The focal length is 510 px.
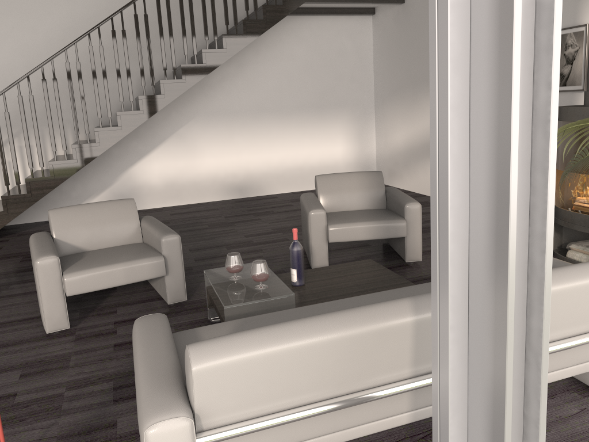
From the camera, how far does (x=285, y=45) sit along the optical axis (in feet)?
25.3

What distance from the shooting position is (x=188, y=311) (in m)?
3.58

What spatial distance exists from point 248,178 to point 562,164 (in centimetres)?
474

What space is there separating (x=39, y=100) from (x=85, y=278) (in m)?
4.45

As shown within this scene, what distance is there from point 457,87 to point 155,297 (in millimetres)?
3264

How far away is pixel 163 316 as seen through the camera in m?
2.17

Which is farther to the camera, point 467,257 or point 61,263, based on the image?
point 61,263

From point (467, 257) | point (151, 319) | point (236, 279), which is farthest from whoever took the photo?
point (236, 279)

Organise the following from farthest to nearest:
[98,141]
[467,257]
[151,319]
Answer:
[98,141] → [151,319] → [467,257]

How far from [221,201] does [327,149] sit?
6.27 ft

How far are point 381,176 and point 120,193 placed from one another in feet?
13.6

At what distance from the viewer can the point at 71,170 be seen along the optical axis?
20.1 feet

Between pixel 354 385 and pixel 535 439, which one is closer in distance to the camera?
pixel 535 439

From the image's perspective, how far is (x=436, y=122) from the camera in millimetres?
1160

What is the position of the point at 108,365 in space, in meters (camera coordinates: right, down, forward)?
(-1.05, 0.93, 2.88)

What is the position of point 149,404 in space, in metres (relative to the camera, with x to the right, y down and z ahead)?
(-0.43, 0.60, 1.52)

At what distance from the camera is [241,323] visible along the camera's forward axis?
2320 millimetres

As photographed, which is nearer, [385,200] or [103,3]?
[385,200]

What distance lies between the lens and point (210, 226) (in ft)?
20.1

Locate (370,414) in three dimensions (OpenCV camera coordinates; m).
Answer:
(0.27, 0.76, 1.81)

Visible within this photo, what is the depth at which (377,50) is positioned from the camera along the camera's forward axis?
8068 mm

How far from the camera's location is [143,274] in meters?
3.45

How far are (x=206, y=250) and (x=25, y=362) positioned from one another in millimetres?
2267
